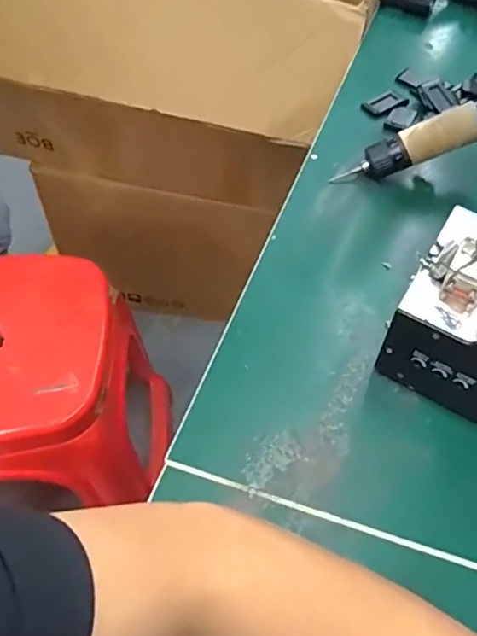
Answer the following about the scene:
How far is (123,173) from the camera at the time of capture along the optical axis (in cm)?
89.0

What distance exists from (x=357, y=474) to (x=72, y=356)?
481mm

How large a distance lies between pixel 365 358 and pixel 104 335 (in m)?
0.452

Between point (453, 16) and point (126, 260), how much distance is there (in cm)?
79.4

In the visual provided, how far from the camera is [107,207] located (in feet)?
3.779

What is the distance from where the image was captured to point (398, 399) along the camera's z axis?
16.04 inches

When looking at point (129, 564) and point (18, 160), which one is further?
point (18, 160)

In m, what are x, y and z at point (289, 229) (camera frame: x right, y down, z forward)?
(0.048, -0.081, 0.497)

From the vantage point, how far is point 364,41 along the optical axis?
708 mm

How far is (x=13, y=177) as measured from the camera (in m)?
1.069

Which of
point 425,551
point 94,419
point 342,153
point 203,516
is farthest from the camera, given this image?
point 94,419

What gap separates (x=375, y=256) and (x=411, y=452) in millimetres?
181

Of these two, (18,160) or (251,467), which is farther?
(18,160)

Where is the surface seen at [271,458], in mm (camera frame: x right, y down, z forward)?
(24, 95, 378)

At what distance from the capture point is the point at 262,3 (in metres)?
0.725

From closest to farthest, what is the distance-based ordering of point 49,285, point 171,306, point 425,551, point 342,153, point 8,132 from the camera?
point 425,551
point 342,153
point 49,285
point 8,132
point 171,306

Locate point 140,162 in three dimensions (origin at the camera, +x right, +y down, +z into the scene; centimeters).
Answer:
(-14.4, -23.4, 84.5)

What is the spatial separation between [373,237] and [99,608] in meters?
0.373

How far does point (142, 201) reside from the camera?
45.20 inches

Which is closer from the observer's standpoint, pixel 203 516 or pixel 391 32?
pixel 203 516

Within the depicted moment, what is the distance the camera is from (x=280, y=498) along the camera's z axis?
365 millimetres

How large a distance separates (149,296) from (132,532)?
1030 mm

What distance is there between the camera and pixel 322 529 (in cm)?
35.3
